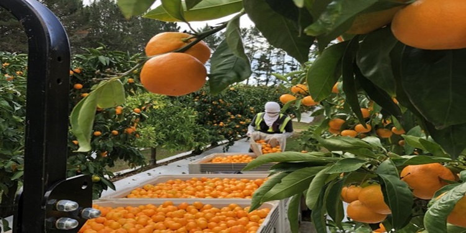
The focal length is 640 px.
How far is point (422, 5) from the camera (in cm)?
173.2
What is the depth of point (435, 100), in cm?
177.4
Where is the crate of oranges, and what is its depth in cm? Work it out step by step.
Location: (192, 186)
Edges: (102, 197), (266, 179)
Size in pixels = √((266 - 102)² + (197 - 179)²) = 165 px
Actual size ≈ 108.9 cm
Depth = focal length × actual size / size in pixels = 640 × 108.9 / 165 = 422.4 cm
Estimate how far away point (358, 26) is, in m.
1.783
